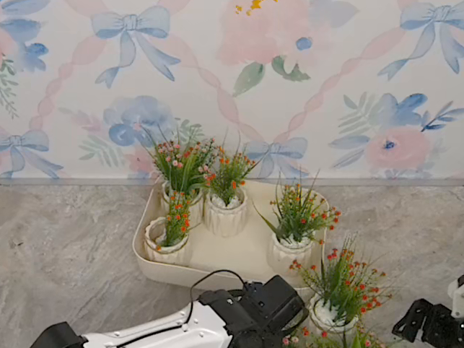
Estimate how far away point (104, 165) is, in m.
1.241
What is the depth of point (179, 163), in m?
1.036
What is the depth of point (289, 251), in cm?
102.4
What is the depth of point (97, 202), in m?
1.202
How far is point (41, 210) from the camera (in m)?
1.185
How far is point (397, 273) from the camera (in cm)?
108.4
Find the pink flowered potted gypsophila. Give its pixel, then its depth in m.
(180, 166), 1.042 m
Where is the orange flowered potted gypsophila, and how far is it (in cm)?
(171, 230), 102.9 cm
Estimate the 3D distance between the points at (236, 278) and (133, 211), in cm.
46.2
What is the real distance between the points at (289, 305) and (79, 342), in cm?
31.0
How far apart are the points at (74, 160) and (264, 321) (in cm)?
70.9
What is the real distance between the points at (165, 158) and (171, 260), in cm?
20.2
